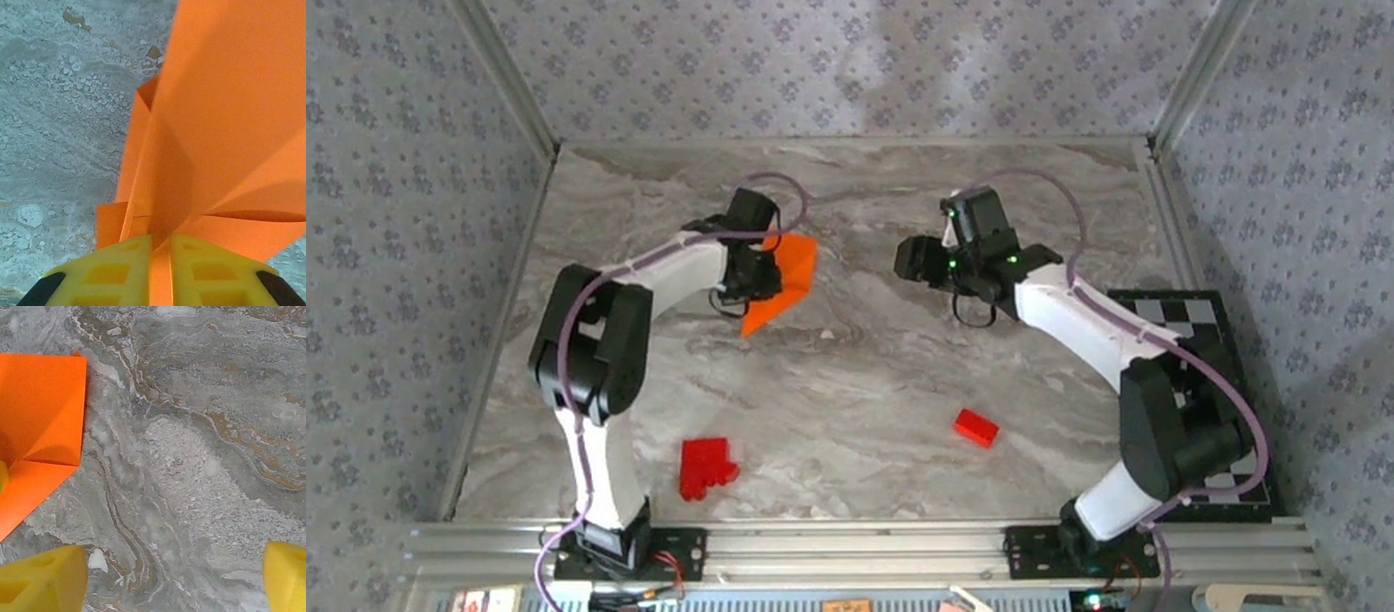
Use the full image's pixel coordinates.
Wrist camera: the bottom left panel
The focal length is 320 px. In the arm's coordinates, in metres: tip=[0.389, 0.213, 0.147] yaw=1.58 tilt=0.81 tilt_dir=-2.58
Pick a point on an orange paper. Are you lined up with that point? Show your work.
Orange paper: pixel (38, 419)
Going straight down, the gripper lands at: (271, 531)
Offset right in the picture ~ -0.201 m
Offset up in the picture ~ 0.101 m
Picture right, in the arm's axes = (cos(yaw), sin(yaw)) = (cos(1.58), sin(1.58)) = (-0.009, 1.000)
Picture up, in the arm's axes = (-sin(yaw), cos(yaw)) = (-1.000, -0.009)
Move = offset right * picture right + offset up * picture up = -0.201 * (-0.009, 1.000) + 0.101 * (-1.000, -0.009) = (-0.099, -0.202) m
Target = tip + move = (0.389, 0.213) + (-0.099, -0.202) = (0.290, 0.011) m
Distance to move = sqrt((-0.099)**2 + (-0.202)**2) = 0.225 m
Lined up (within 0.02 m)? 0.225 >= 0.02, so no
